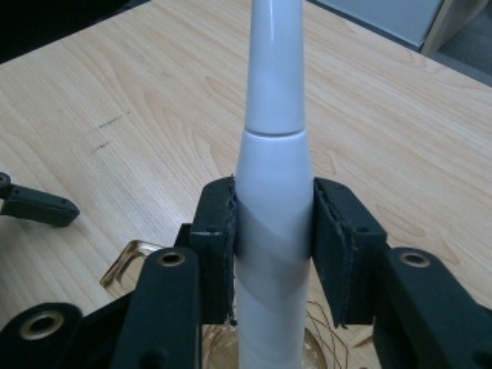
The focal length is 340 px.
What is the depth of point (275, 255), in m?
0.091
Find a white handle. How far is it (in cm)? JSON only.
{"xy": [274, 154], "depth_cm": 8.4}
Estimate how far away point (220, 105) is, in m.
0.295
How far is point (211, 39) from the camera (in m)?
0.353
